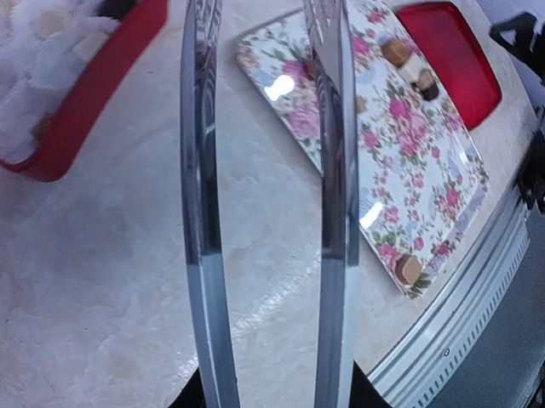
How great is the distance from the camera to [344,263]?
2.01 inches

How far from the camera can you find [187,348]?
21.1cm

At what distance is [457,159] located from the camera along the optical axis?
1.056ft

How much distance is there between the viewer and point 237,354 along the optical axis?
0.733 feet

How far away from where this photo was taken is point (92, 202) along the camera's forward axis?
0.636ft

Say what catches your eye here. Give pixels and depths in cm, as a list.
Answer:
- white crinkled liner (34, 51): 16.1 cm

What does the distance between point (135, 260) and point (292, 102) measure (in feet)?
0.591

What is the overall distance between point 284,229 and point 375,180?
3.97 inches

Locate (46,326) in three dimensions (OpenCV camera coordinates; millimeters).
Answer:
(-176, 95, 173)

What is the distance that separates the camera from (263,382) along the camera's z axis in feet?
0.752

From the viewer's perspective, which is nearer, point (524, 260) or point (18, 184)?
point (18, 184)

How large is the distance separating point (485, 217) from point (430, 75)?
0.209 metres

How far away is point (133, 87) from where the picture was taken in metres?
0.207

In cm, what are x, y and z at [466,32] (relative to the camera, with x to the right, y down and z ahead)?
(31.5, -28.1, 36.4)

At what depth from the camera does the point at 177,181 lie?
216mm

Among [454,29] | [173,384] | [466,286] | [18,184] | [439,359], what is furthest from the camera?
[454,29]

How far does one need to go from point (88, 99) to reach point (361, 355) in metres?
0.318

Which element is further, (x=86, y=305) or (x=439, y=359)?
(x=439, y=359)
